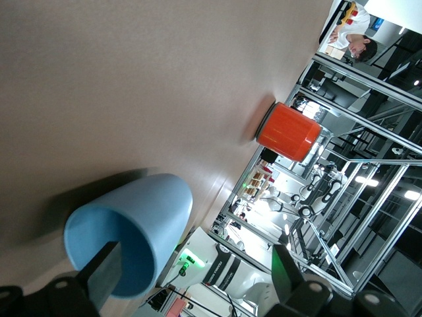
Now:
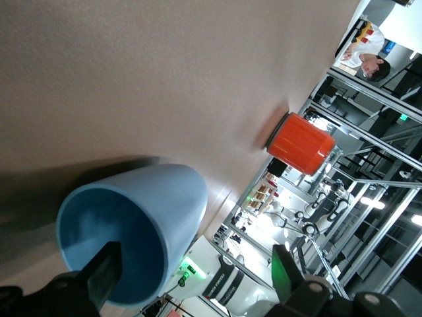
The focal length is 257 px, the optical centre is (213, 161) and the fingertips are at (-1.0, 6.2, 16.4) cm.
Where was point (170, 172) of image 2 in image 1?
[156, 184]
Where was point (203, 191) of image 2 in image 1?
[187, 197]
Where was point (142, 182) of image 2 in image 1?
[131, 197]
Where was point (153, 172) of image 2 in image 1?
[141, 186]
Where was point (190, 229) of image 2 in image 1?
[176, 232]
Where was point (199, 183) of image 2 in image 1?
[183, 191]
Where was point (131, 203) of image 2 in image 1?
[123, 217]
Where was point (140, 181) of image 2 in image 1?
[130, 196]
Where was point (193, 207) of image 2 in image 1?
[177, 213]
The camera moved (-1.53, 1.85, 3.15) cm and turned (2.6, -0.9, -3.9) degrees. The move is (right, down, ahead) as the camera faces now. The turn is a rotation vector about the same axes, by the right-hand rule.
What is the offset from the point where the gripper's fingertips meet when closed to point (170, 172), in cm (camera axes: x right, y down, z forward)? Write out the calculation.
Match in image 1: (156, 184)
Lens distortion: small
With the camera's turn undone = (156, 184) rotated by (-2.6, 0.9, 3.9) degrees = (158, 192)
Parallax in y = 192 - 172 = 20 px
Pixels from centre = 192 - 161 = 31 px
Depth = (focal length × move down - pixels from centre × move ahead) / parallax = (257 × 1.85 - 31 × 3.15) / 20 = (475.45 - 97.65) / 20 = 377.8 / 20 = 18.9 cm
Right of the camera = (x - centre x) × depth / focal length = (170 - 213) × 18.9 / 257 = -3.2 cm
Down from the camera = (y - centre y) × depth / focal length = (172 - 161) × 18.9 / 257 = 0.8 cm
From the fingertips = (right, down, depth) - fingertips = (-3.2, 0.8, 18.9) - (-1.0, 6.2, 16.4) = (-2.2, -5.4, 2.5) cm
Between the fingers? no
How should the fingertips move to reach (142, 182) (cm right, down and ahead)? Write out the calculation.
Match in image 1: (131, 197)
Lens distortion: small
With the camera's turn undone = (131, 197) rotated by (-2.6, 0.9, 3.9) degrees = (132, 203)
Parallax in y = 203 - 182 = 21 px
Pixels from centre = 203 - 161 = 42 px
Depth = (focal length × move down - pixels from centre × move ahead) / parallax = (257 × 1.85 - 42 × 3.15) / 21 = (475.45 - 132.3) / 21 = 343.15 / 21 = 16.3 cm
Right of the camera = (x - centre x) × depth / focal length = (142 - 213) × 16.3 / 257 = -4.5 cm
Down from the camera = (y - centre y) × depth / focal length = (182 - 161) × 16.3 / 257 = 1.3 cm
From the fingertips = (right, down, depth) - fingertips = (-4.5, 1.3, 16.3) - (-1.0, 6.2, 16.4) = (-3.5, -4.9, -0.1) cm
Between the fingers? no
